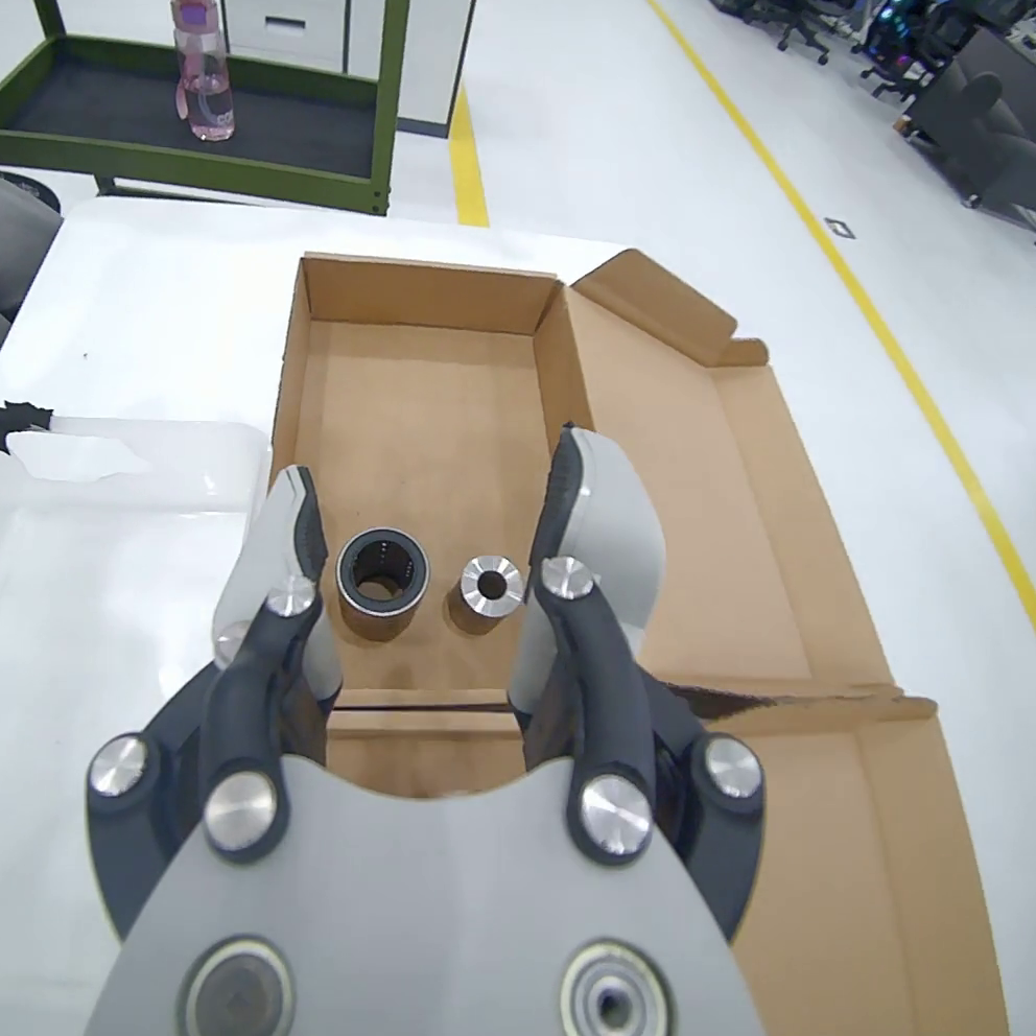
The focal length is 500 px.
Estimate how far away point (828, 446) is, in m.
1.300
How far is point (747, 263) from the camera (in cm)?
164.1
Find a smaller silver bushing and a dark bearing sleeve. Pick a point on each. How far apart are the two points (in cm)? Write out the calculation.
Smaller silver bushing: pixel (487, 590), depth ≈ 31.1 cm
Dark bearing sleeve: pixel (382, 573), depth ≈ 31.4 cm
Difference in the image plane ≈ 6.6 cm
Depth difference = 31.4 − 31.1 = 0.3 cm
Straight-line distance = √(difference in the image plane² + depth difference²) = √(6.6² + 0.3²) = 6.6 cm
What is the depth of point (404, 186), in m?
1.522
